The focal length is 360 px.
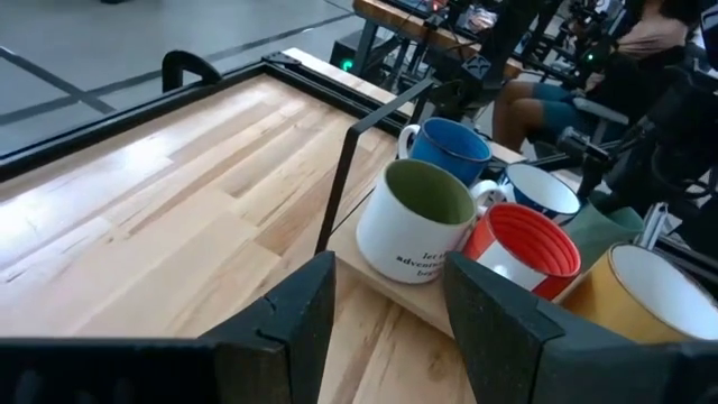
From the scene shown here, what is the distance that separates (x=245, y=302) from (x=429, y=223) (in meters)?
0.190

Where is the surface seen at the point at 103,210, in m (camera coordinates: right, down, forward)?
(-0.269, 0.005, 0.376)

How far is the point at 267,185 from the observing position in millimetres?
481

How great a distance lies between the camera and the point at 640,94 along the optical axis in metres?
1.674

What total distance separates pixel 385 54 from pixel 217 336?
8.051 feet

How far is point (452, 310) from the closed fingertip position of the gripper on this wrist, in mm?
21

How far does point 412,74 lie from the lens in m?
2.911

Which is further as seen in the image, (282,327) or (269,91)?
(269,91)

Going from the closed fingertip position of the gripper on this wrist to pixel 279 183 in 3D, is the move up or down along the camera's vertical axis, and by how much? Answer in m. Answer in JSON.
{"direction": "up", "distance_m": 0.049}

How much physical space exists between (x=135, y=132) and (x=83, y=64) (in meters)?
2.230

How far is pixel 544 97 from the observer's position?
203.2cm

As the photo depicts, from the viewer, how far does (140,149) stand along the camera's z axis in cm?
45.8

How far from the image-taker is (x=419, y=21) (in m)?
1.602

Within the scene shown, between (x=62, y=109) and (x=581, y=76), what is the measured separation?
8.359 ft

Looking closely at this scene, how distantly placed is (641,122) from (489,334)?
492 millimetres

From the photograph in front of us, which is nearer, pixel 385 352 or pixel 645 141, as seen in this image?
pixel 385 352

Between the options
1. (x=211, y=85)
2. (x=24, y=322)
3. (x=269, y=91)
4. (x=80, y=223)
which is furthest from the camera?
(x=269, y=91)

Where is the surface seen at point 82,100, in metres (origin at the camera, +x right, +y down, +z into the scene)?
(-1.446, -0.544, 1.865)

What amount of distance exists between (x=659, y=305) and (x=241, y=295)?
35.2cm

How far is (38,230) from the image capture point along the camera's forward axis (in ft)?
1.107

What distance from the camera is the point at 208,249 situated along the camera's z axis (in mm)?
379

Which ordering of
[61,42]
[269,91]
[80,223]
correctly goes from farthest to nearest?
[61,42] → [269,91] → [80,223]

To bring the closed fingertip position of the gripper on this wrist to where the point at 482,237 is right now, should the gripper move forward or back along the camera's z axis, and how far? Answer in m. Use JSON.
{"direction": "forward", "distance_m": 0.191}

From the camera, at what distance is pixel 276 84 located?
0.706 m

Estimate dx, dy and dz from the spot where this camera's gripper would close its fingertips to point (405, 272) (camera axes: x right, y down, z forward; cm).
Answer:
(3.2, 4.4, 23.6)

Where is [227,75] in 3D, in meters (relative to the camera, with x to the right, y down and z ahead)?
(-0.236, -0.228, 0.637)

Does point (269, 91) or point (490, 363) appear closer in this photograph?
point (490, 363)
